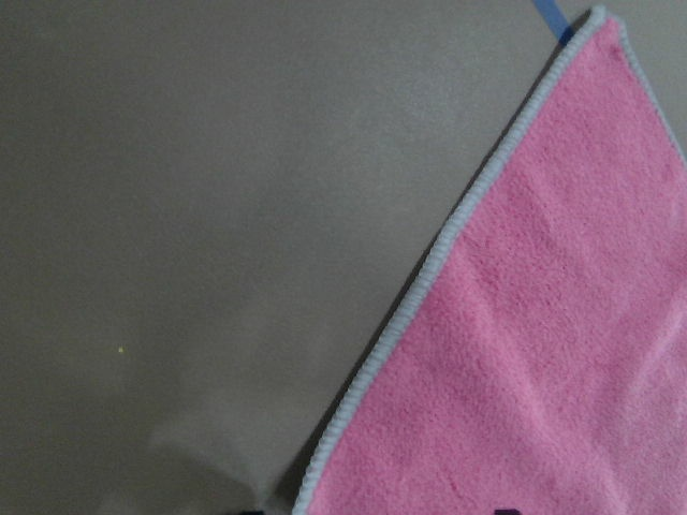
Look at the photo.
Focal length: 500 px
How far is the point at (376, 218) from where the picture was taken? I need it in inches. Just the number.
6.6
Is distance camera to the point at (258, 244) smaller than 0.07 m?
Nope.
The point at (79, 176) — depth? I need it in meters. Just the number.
0.125
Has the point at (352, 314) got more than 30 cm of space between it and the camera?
Nope.
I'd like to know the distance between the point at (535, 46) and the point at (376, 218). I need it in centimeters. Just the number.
10.2
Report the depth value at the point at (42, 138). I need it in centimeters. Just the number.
12.0
